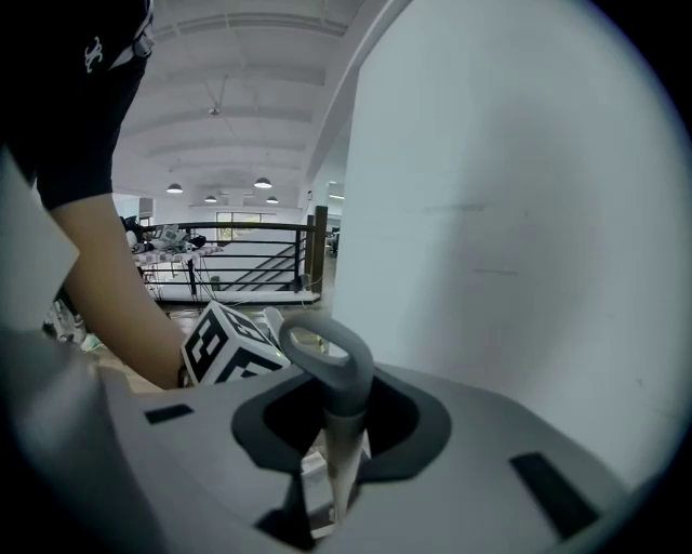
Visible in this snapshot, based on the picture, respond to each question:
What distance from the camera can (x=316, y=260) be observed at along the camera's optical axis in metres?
2.076

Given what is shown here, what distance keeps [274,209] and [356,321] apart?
280.62 inches

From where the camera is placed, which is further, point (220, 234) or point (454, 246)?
point (220, 234)

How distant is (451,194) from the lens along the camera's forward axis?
0.261 m

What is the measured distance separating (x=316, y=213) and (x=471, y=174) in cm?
188.4

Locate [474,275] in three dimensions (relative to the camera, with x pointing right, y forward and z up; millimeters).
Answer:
(207, 229, 5)

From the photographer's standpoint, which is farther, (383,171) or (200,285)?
(200,285)

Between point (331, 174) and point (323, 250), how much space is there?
113.17 inches

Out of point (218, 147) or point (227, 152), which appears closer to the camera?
point (218, 147)

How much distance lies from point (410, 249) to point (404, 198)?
5.49 inches

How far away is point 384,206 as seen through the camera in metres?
0.485

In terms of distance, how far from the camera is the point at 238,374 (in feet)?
0.361

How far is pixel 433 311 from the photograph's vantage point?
0.311 meters

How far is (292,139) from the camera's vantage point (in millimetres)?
3463

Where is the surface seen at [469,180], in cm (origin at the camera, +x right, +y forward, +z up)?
(21.2, 22.0, 17.1)

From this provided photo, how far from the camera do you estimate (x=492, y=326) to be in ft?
0.637

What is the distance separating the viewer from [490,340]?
0.195 meters
